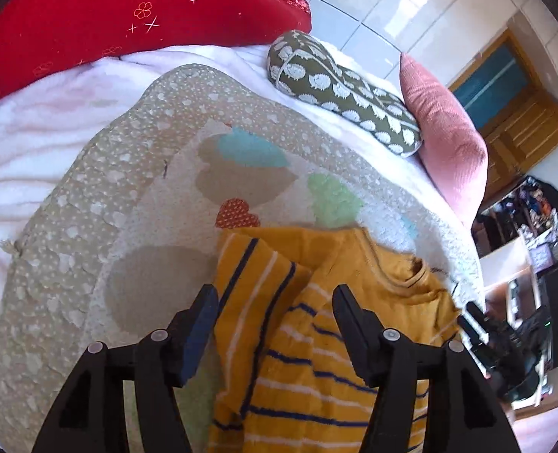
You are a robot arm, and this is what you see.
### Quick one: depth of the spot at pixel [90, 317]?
129 millimetres.

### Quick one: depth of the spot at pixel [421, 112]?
433 millimetres.

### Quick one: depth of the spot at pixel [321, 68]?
352 millimetres.

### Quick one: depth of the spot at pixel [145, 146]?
216 millimetres.

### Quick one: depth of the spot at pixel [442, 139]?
380 millimetres.

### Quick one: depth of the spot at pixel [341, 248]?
257 millimetres.

